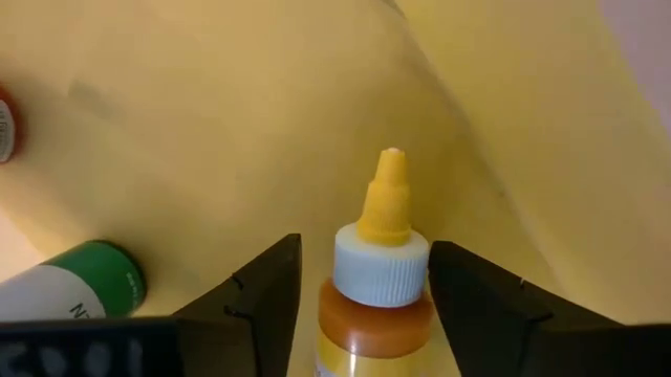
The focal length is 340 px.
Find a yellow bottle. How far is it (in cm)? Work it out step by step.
Position in the image: (375, 308)
Edges: (335, 261), (426, 266)
Apparent size = √((426 - 335)² + (266 - 261)²) = 91 px
Physical size ≈ 2.5 cm
Depth = focal length × physical size / apparent size = 340 × 2.5 / 91 = 9.3 cm
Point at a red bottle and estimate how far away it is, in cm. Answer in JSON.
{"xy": [13, 126], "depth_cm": 12.0}
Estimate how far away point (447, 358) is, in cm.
12.9
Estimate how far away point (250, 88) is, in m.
0.111
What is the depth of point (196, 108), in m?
0.115
